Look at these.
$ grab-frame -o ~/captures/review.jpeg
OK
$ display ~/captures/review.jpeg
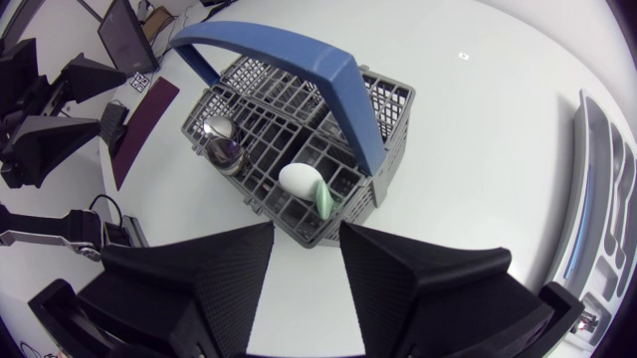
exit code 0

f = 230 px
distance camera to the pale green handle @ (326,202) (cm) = 13.1
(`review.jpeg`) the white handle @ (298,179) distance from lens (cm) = 13.8
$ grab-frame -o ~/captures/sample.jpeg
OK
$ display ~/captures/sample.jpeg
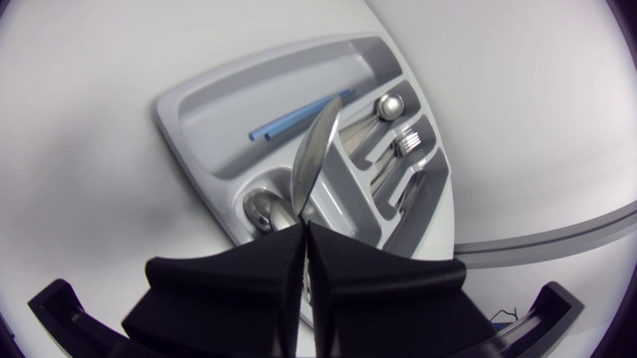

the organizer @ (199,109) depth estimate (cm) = 17.5
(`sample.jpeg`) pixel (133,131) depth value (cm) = 14.1
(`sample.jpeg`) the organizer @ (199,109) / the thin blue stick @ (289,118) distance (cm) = 9.3
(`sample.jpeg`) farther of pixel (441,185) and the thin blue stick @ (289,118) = pixel (441,185)
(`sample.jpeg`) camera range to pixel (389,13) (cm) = 48.2
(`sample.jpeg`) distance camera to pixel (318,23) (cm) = 32.0
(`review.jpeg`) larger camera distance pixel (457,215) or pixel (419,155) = pixel (419,155)
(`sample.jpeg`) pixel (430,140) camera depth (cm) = 35.7
